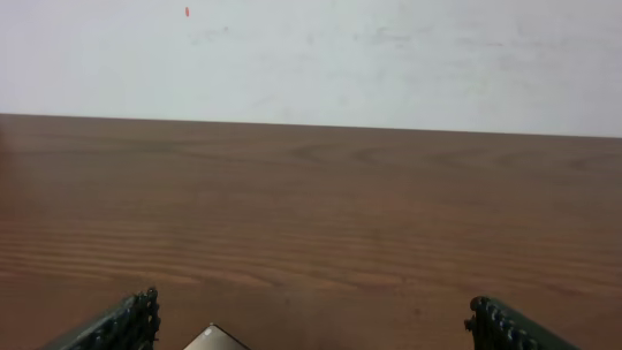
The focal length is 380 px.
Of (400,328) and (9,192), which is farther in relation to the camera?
(9,192)

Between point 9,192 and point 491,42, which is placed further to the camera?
point 491,42

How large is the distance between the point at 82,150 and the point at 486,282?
0.54m

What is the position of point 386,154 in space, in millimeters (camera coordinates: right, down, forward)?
(109, -29, 540)

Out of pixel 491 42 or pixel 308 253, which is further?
pixel 491 42

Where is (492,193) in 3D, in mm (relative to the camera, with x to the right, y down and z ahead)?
(226, 24, 457)

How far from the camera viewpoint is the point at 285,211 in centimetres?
41.5

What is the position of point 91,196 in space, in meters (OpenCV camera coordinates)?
(-0.250, 0.025, 0.432)

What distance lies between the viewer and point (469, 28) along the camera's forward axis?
0.55 m

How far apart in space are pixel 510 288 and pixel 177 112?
54.3 centimetres

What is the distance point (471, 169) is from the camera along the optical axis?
0.51 meters

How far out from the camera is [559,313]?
29.8 cm

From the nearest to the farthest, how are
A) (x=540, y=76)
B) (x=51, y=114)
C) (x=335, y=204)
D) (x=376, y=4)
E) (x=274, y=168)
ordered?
(x=335, y=204) → (x=274, y=168) → (x=376, y=4) → (x=540, y=76) → (x=51, y=114)

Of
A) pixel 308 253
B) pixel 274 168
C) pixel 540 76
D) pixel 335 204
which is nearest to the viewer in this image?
pixel 308 253

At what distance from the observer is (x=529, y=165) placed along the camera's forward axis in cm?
52.5

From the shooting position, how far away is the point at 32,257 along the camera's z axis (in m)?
0.34

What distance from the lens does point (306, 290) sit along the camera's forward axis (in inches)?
12.42

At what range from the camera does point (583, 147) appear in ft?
1.93

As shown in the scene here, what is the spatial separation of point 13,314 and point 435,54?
1.919 feet

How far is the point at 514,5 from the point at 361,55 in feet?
0.76

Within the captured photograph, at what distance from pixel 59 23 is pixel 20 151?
7.92 inches

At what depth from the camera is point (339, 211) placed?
0.42 metres

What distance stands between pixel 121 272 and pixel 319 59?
405mm
